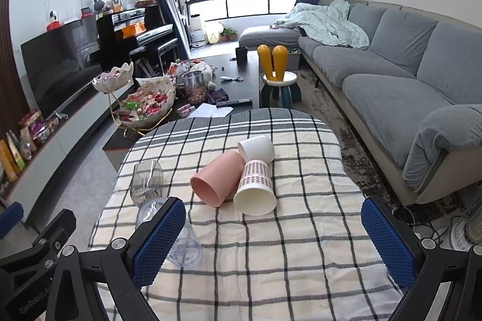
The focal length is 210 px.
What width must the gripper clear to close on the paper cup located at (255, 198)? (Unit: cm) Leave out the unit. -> 6
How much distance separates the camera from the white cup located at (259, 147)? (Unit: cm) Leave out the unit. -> 43
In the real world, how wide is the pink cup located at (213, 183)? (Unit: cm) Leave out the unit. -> 7
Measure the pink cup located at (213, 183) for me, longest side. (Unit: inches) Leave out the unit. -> 5
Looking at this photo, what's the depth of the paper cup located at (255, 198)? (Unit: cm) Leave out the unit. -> 35
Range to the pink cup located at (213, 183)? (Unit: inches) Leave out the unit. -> 14
